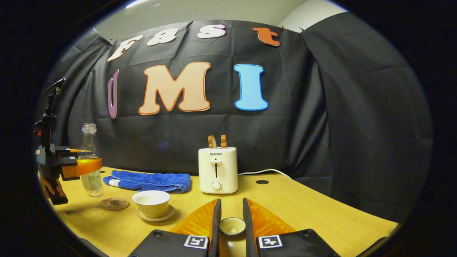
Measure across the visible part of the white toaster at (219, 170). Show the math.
Actual size ≈ 12.9 cm
Endpoints: (198, 171), (237, 170)
Size in the image = √((237 - 198)² + (171 - 170)²) = 39 px
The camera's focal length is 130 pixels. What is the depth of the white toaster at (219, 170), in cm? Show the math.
Distance = focal length · actual size / size in the image = 130 · 12.9 / 39 = 43.0 cm
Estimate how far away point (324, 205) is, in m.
0.261
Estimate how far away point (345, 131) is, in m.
0.489
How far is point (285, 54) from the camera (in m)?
0.674
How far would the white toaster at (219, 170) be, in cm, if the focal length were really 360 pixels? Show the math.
Distance = focal length · actual size / size in the image = 360 · 12.9 / 39 = 119.1 cm
